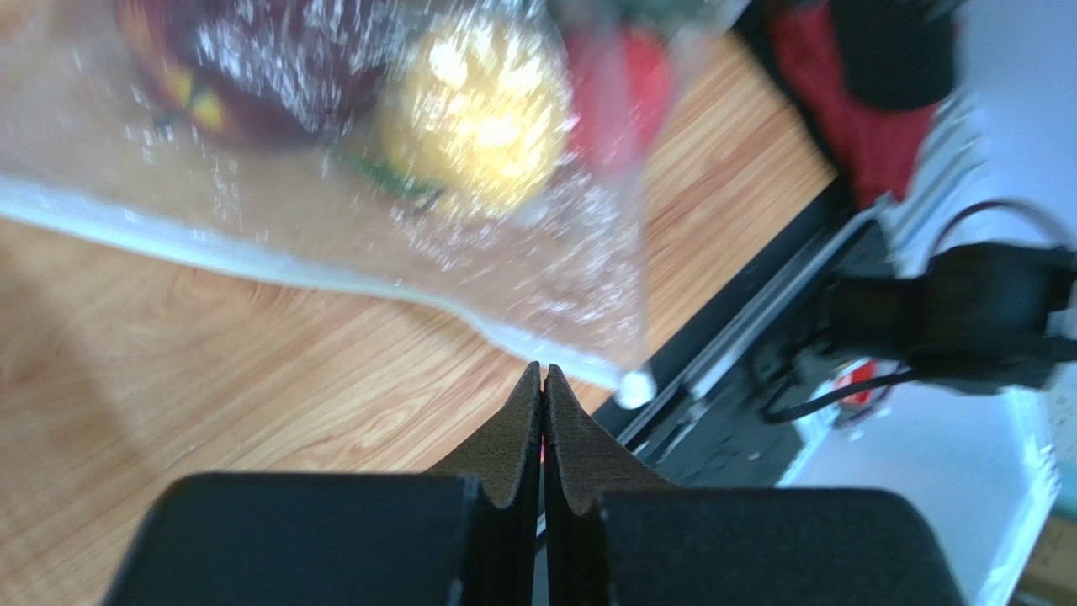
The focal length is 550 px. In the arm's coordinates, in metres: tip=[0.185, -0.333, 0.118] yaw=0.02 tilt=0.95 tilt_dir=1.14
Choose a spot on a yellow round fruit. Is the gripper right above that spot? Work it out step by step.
Yellow round fruit: pixel (473, 119)
Going straight down, the gripper lands at: (408, 335)
Error right in the image ≈ 0.012 m
Error up in the image ≈ 0.089 m
Image right, in the arm's axes = (cos(yaw), sin(yaw)) = (cos(0.02), sin(0.02)) = (1.000, 0.020)
Image up, in the arm's axes = (-sin(yaw), cos(yaw)) = (-0.020, 1.000)
Move = error right × image right + error up × image up = 0.012 × (1.000, 0.020) + 0.089 × (-0.020, 1.000) = (0.010, 0.089) m
Goal = tip + move = (0.185, -0.333) + (0.010, 0.089) = (0.195, -0.244) m
Distance to move = √(0.010² + 0.089²) = 0.090 m
Lined up (within 0.02 m)? 0.090 ≥ 0.02, so no
